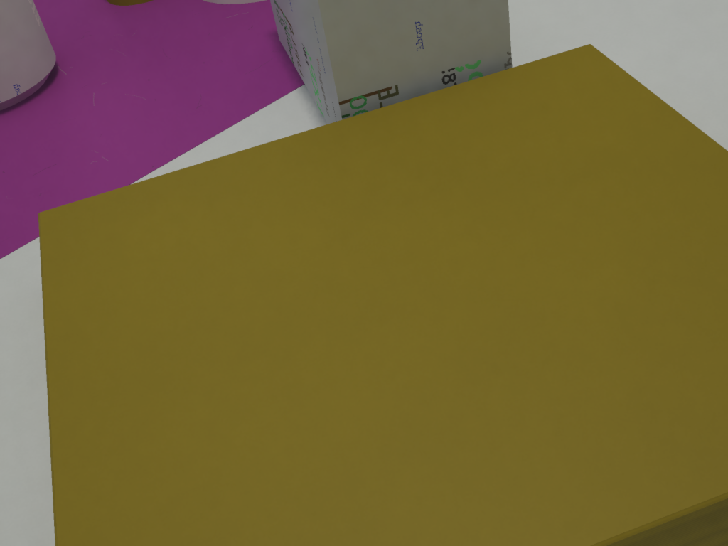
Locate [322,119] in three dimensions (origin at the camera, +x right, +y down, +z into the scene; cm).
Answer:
(-1.7, -6.3, 37.1)

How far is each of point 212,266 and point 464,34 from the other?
0.13 metres

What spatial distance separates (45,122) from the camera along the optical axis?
40.8 cm

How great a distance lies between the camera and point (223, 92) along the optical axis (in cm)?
40.3

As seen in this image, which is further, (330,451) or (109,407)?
(109,407)

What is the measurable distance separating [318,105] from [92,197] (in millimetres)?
108

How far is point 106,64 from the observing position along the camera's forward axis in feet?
1.46

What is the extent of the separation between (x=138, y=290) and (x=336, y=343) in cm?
6.7

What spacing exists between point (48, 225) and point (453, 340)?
0.15 metres

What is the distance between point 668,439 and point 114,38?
37.1 centimetres

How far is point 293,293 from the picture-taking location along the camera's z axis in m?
0.25

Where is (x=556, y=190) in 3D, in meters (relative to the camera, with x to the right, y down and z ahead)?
(0.057, -0.024, 0.268)

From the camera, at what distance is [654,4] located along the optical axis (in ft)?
1.32

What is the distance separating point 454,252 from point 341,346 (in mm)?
45

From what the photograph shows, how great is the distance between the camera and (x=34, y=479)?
0.25 meters

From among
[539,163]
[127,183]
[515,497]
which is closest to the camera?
[515,497]

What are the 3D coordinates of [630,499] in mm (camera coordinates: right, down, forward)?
(55, 46, 184)

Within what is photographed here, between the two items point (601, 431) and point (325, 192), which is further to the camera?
point (325, 192)

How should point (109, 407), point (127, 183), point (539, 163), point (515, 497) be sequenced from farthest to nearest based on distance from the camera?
point (127, 183) → point (539, 163) → point (109, 407) → point (515, 497)

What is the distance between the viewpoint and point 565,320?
22.6cm

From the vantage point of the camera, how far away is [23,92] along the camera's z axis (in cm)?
42.2

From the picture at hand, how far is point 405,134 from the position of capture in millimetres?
305
